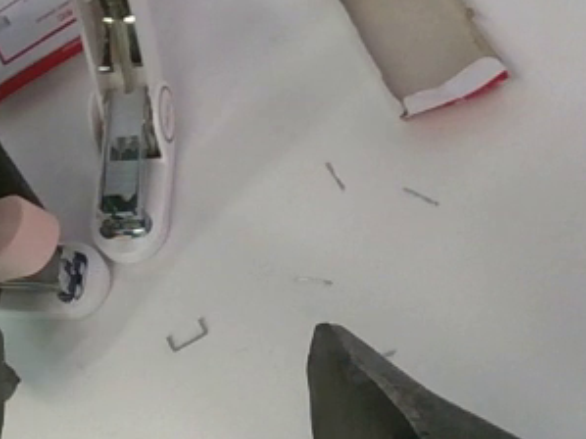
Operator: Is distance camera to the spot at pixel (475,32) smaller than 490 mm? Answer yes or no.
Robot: yes
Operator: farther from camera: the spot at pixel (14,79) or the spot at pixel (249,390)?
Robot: the spot at pixel (14,79)
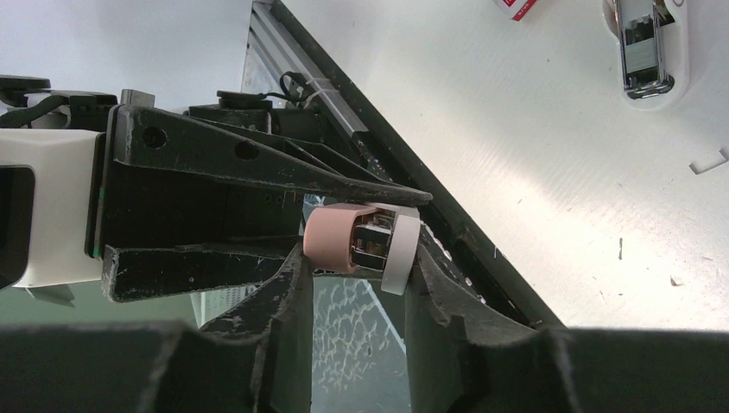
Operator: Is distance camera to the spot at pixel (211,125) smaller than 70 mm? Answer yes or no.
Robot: no
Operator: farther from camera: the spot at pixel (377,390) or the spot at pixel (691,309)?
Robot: the spot at pixel (377,390)
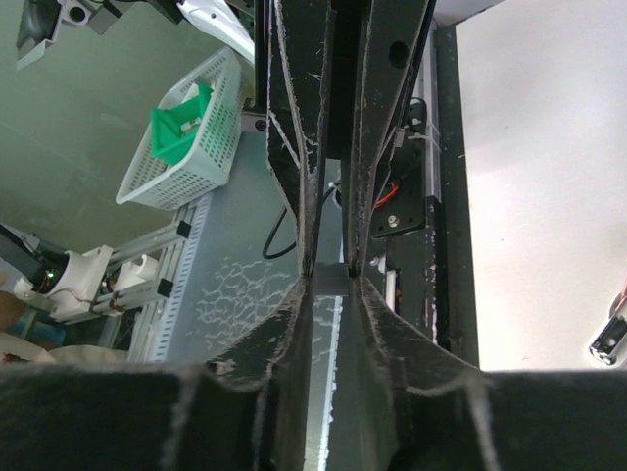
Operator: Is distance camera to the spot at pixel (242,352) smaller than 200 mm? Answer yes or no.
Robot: yes
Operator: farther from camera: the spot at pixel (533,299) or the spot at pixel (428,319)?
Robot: the spot at pixel (428,319)
